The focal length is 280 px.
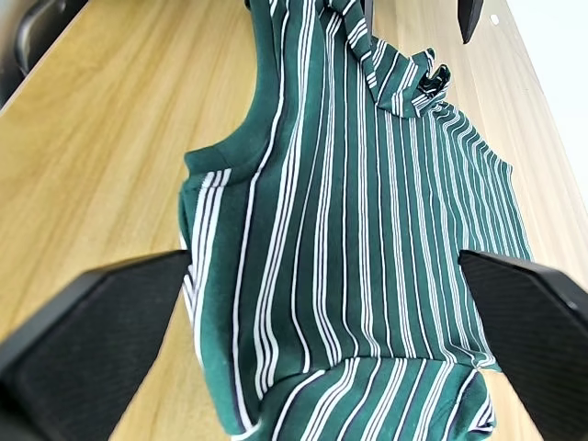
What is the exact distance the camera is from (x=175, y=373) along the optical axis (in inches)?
5.04

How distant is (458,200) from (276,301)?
0.897 feet

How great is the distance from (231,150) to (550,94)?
3.144 ft

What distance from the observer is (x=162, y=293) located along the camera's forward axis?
82 millimetres

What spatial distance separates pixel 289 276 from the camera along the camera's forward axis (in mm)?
169

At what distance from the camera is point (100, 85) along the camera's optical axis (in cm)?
14.6

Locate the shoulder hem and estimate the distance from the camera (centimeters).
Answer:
(220, 303), 13.8 centimeters

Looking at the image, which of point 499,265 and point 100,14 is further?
point 100,14

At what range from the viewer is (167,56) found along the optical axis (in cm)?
17.4

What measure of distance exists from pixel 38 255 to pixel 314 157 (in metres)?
0.17

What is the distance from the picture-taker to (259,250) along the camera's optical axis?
0.522 feet

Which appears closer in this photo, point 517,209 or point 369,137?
point 369,137

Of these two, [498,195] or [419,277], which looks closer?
[419,277]

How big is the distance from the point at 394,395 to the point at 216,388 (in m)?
0.12

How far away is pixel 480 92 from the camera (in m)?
0.47

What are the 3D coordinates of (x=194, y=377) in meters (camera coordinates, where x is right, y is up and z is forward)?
(-0.051, -0.066, 0.131)

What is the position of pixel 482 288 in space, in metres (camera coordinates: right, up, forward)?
(0.056, -0.016, 0.087)

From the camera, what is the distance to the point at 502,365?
79 millimetres
